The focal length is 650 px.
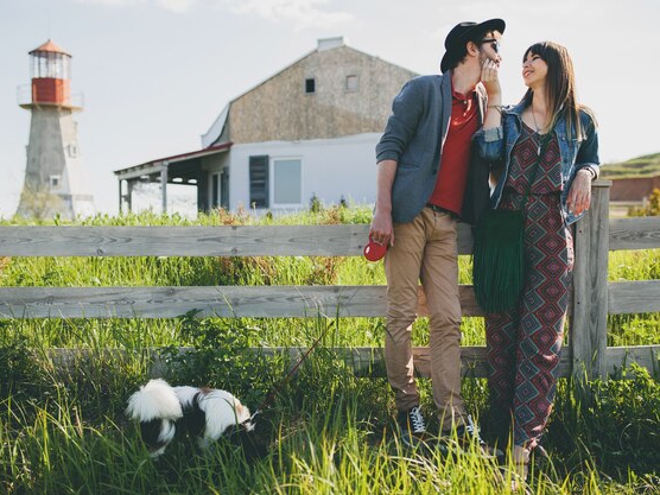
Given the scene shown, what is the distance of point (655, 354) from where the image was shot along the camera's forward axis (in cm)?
397

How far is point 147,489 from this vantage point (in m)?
2.92

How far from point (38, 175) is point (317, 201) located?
28.1 meters

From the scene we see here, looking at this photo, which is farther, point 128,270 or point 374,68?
point 374,68

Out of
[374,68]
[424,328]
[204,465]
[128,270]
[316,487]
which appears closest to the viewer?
[316,487]

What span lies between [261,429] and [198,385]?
0.49 meters

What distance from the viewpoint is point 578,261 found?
387 cm

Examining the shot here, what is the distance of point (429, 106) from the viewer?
3.40 meters

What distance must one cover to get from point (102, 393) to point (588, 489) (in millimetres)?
2695

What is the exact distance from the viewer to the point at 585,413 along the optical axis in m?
3.68

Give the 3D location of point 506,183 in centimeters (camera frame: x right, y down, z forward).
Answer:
(94, -34, 345)

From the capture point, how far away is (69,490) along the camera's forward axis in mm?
2879

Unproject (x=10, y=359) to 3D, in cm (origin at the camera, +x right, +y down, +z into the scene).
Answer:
(-193, 67, 390)

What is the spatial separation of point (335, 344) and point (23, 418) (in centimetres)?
181

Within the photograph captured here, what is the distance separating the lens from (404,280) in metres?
3.48

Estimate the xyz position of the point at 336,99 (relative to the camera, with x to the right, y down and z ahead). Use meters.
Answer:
(0.21, -4.78, 20.89)

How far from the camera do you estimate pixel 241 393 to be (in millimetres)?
3672

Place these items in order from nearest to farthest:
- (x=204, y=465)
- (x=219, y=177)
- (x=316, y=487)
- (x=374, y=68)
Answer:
(x=316, y=487) → (x=204, y=465) → (x=374, y=68) → (x=219, y=177)

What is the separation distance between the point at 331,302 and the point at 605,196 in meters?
1.75

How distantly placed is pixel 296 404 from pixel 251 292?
77 centimetres

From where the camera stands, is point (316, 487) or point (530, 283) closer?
point (316, 487)

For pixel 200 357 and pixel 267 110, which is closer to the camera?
pixel 200 357

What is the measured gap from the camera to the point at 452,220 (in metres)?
3.55
